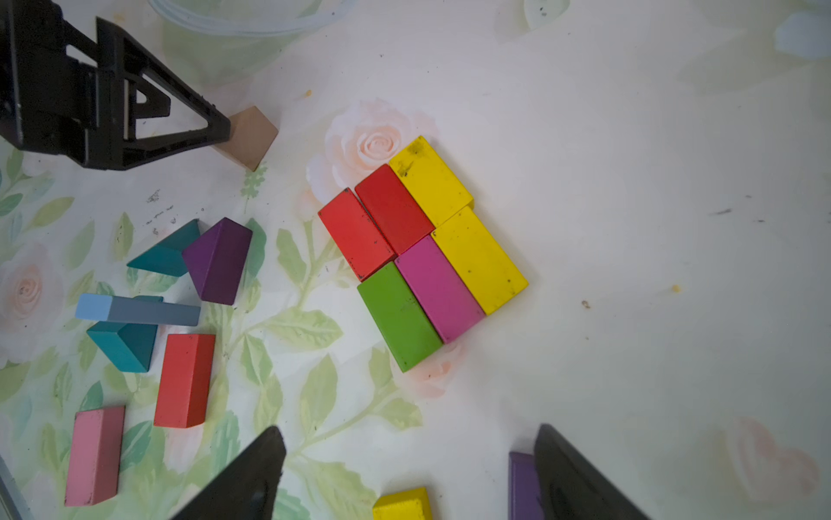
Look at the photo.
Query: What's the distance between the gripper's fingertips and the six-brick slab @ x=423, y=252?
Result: about 11.2cm
